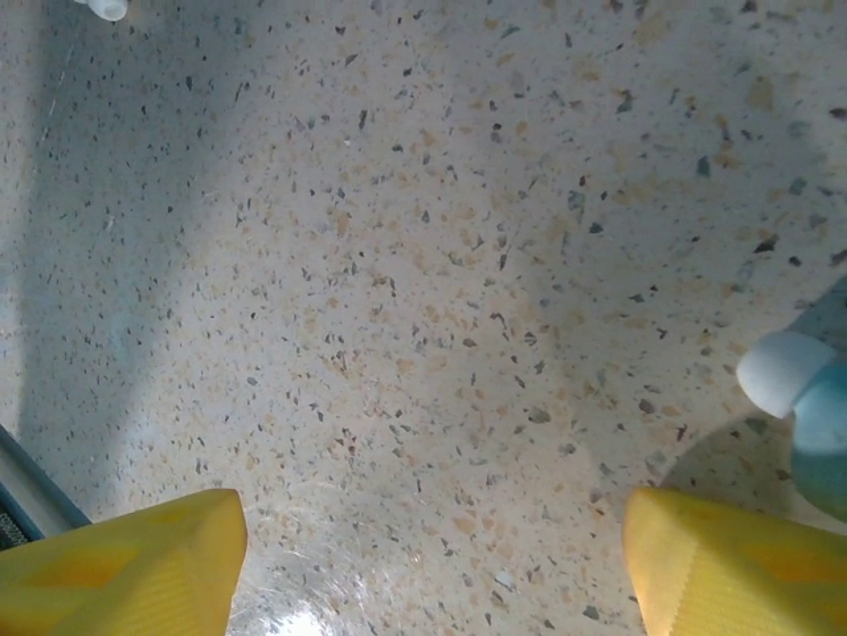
The earbud near (794, 378): lateral and vertical shift needed to align the TCP?
That's 5.0 cm right and 3.4 cm up.
